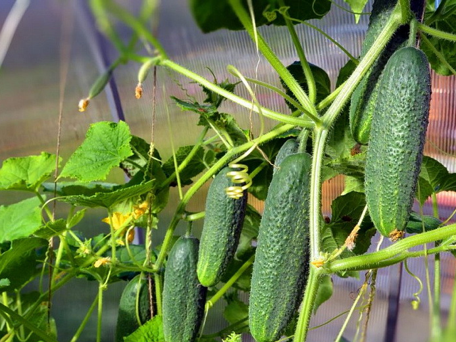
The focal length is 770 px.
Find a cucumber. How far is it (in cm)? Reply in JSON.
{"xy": [398, 140], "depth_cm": 45.1}
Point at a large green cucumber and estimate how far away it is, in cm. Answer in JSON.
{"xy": [281, 250], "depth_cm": 48.3}
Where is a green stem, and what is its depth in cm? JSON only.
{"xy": [437, 237], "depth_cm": 48.1}
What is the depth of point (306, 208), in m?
0.492
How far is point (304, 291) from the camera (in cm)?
50.9
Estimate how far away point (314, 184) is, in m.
0.493
